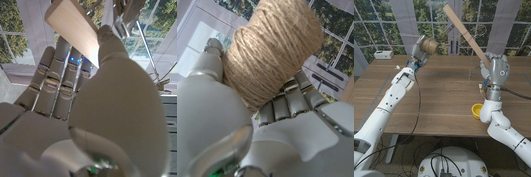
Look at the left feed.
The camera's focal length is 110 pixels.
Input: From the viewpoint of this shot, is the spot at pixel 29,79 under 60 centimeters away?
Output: No
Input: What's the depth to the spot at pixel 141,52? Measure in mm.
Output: 681 millimeters
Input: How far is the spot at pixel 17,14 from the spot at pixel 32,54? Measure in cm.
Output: 20.3 centimeters
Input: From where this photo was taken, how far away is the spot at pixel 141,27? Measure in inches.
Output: 22.9 inches
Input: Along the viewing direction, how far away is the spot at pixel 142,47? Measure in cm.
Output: 65.8 centimeters
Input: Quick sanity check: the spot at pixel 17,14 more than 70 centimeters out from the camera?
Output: No
